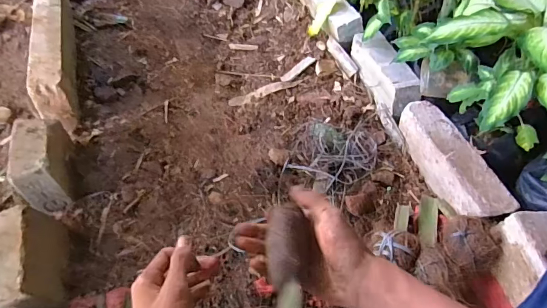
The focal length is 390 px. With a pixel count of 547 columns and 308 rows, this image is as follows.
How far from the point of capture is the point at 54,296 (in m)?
0.773

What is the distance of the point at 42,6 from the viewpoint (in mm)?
1149

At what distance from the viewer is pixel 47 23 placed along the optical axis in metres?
1.104

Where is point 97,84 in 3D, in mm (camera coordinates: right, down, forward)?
(-489, -197, 1130)

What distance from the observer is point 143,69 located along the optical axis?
118.5 cm

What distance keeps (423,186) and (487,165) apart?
157mm

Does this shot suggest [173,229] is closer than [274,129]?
Yes

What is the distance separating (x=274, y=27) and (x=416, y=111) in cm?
63.1

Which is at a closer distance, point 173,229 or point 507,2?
point 507,2

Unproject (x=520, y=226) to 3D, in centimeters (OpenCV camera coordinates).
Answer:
(42.2, 12.4, 64.8)

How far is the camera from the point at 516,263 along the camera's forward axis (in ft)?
2.136

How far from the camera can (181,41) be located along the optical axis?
4.149ft

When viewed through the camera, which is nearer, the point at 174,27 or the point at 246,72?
the point at 246,72

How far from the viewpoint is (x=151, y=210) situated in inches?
35.18

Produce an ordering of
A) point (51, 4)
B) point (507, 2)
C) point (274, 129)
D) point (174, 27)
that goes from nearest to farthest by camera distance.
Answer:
1. point (507, 2)
2. point (274, 129)
3. point (51, 4)
4. point (174, 27)

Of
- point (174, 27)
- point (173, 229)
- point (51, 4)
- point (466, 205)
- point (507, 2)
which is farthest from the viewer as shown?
point (174, 27)

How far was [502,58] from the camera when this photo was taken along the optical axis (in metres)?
0.703

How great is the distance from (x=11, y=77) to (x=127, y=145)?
0.495m

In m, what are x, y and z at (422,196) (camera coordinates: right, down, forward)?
(0.334, 0.094, 0.857)

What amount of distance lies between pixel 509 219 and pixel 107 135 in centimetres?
92.6

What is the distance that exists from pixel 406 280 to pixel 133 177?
0.739 m

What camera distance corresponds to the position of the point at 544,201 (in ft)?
2.315

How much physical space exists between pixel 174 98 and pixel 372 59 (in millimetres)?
553
